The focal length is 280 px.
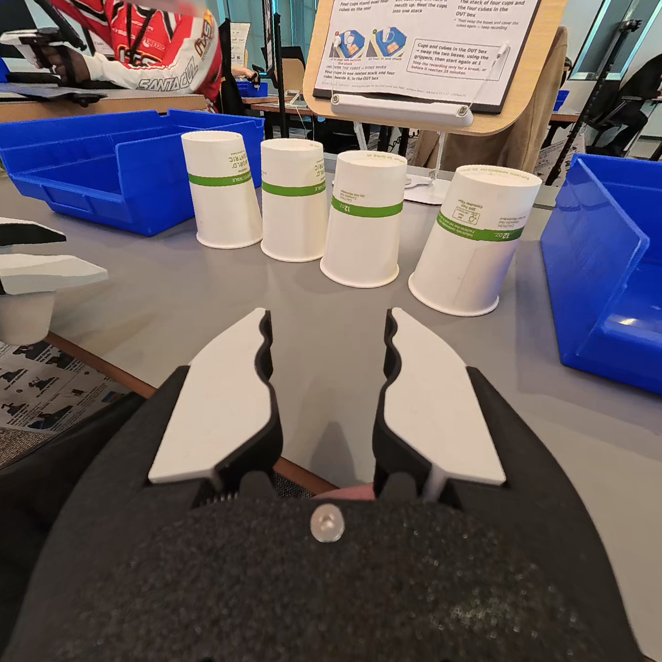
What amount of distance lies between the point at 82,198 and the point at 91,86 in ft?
3.146

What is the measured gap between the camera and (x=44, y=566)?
4.7 centimetres

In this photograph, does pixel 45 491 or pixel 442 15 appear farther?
pixel 442 15

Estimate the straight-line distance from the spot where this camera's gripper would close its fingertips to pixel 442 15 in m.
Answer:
0.505

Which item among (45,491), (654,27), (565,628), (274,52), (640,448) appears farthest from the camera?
(654,27)

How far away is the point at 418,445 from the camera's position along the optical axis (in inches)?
2.63

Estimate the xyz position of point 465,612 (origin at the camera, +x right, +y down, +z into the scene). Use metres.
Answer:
(0.019, 0.040, 0.040)

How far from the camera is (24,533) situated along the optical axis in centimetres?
24.1

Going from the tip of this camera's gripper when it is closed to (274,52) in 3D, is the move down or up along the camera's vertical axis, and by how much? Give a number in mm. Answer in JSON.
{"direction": "up", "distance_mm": 1105}

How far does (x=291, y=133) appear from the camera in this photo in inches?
131.06

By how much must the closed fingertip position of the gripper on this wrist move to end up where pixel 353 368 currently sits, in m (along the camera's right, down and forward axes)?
(0.018, 0.038, 0.067)

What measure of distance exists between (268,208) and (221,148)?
73mm

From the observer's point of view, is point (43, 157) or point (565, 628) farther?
point (43, 157)

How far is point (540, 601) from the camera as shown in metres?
0.041

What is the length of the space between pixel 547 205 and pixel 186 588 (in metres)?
0.683

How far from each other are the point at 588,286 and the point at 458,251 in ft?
0.307

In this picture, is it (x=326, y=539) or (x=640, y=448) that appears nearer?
(x=326, y=539)

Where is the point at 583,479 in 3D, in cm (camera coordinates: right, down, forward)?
(14.2, 8.4, 15.6)

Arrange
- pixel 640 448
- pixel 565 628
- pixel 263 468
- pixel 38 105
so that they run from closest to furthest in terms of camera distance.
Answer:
1. pixel 565 628
2. pixel 263 468
3. pixel 640 448
4. pixel 38 105

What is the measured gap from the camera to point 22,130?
1.175 ft

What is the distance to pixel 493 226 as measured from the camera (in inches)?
8.38

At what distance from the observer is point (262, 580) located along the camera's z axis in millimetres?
43

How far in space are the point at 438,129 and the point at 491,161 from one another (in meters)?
1.400

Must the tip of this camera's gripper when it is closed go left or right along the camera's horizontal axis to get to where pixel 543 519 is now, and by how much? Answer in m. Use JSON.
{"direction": "right", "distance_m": 0.041}

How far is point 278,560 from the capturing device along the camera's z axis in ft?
0.147

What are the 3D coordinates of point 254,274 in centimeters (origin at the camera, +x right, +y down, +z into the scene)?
(-8.3, -6.1, 30.1)

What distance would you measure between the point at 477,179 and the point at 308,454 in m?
0.225
